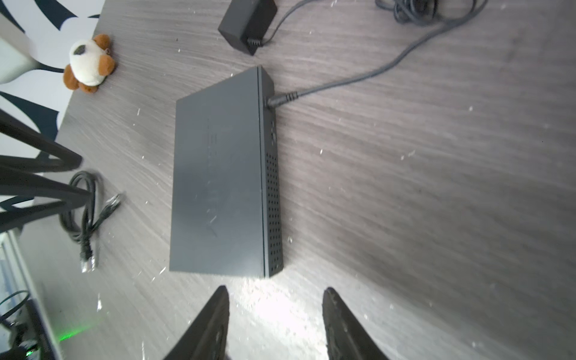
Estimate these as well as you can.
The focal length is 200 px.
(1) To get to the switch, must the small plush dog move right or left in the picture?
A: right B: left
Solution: A
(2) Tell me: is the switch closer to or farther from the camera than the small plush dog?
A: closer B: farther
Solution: A
